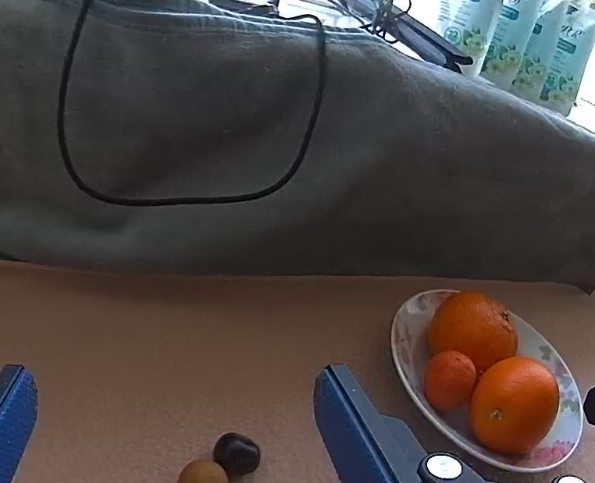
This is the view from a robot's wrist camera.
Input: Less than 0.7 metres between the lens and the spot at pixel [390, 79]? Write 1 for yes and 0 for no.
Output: 1
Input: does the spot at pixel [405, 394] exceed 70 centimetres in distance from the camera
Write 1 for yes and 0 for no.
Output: 0
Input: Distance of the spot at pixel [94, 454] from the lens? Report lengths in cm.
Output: 21.4 centimetres
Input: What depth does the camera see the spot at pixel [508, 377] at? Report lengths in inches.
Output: 11.0 inches
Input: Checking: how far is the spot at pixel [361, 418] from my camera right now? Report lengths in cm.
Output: 9.5 centimetres
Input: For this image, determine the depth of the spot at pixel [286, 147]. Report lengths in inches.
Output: 12.3 inches
